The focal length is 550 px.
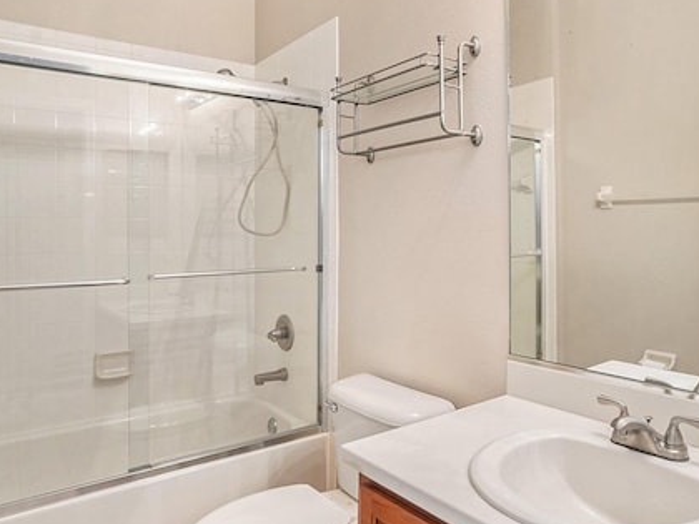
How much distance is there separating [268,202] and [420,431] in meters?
1.45

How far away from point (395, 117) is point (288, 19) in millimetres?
1032

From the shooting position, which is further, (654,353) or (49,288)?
(49,288)

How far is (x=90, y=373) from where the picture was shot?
2.28 metres

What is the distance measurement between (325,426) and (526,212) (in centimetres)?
137

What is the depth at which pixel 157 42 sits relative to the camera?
266 centimetres

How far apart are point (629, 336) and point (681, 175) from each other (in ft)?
1.24

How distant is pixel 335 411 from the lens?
1.84 meters

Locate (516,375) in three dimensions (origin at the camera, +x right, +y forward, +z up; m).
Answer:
(0.45, 1.44, -0.30)

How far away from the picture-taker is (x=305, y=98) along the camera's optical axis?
230 cm

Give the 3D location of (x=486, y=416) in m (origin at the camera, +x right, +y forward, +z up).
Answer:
(0.33, 1.30, -0.37)

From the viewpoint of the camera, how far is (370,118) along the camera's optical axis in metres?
2.05

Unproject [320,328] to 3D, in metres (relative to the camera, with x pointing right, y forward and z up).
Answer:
(-0.12, 2.35, -0.28)

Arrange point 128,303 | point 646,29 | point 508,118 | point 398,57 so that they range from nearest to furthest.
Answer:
point 646,29
point 508,118
point 398,57
point 128,303

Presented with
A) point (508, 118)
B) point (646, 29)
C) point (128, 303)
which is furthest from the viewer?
point (128, 303)

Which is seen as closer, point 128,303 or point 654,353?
point 654,353

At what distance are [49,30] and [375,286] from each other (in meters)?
1.80

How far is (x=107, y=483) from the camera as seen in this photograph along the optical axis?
6.25 ft

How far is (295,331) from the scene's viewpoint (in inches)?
94.1

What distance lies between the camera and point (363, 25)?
204 cm

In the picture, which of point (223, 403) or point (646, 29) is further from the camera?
point (223, 403)

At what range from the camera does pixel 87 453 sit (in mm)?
2129

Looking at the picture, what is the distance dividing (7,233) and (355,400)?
142cm
